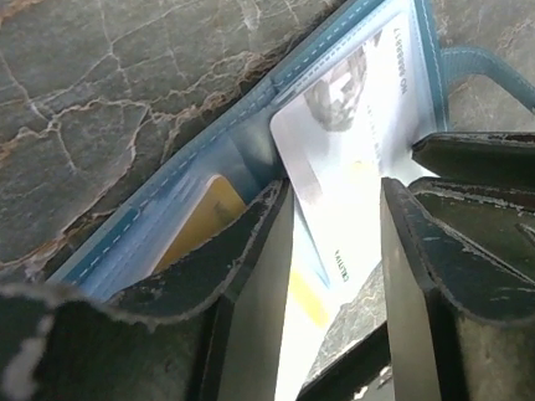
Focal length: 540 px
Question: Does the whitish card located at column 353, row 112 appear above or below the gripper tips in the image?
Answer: Above.

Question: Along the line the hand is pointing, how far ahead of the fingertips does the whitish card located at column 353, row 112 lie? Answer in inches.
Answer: Approximately 0.8 inches.

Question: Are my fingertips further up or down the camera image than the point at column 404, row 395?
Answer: Up.

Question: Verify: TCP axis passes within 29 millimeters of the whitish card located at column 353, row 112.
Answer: yes

